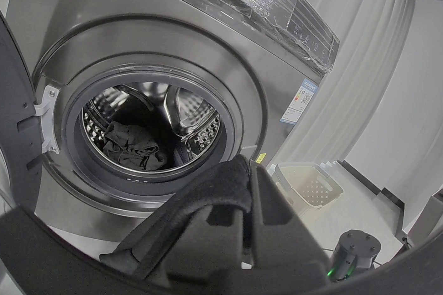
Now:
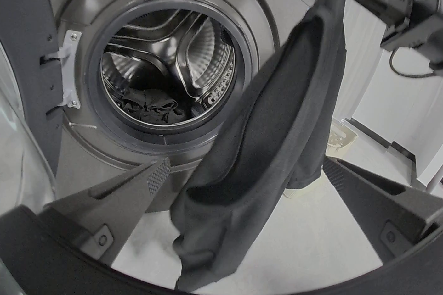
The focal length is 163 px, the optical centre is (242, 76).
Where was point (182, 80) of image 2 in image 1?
[169, 119]
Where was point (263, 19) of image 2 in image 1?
[253, 92]
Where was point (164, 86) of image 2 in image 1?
[150, 123]
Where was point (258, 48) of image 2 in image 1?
[243, 119]
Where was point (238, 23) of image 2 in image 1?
[223, 97]
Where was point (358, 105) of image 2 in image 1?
[352, 148]
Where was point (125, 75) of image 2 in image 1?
[113, 104]
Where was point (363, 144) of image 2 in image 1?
[352, 190]
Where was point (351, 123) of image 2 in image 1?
[343, 166]
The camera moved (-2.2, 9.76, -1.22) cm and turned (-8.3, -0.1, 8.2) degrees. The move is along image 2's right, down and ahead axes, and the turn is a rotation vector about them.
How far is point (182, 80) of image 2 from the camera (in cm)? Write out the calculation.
In image 1: (169, 119)
Lens distortion: too large to triangulate
Estimated depth ~ 58.6 cm
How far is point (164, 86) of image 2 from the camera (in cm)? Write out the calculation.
In image 1: (150, 123)
Lens distortion: too large to triangulate
Estimated depth ~ 55.3 cm
